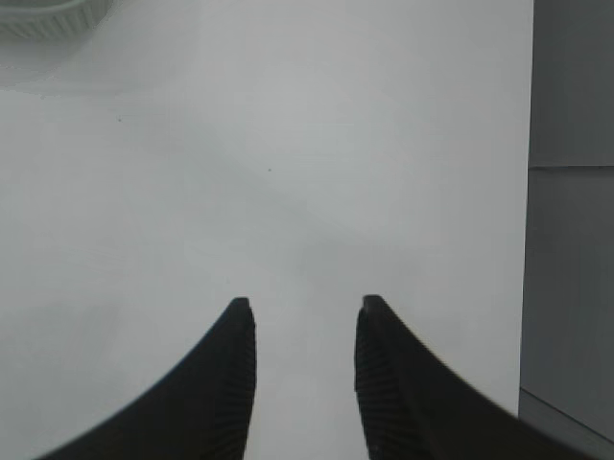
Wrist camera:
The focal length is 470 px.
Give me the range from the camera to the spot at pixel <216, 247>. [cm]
~32.4 centimetres
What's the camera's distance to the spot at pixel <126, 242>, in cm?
~30.5 centimetres
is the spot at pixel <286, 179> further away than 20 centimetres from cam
yes
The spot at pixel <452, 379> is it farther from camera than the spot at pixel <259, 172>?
no
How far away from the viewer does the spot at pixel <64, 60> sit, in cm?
~28.6 centimetres
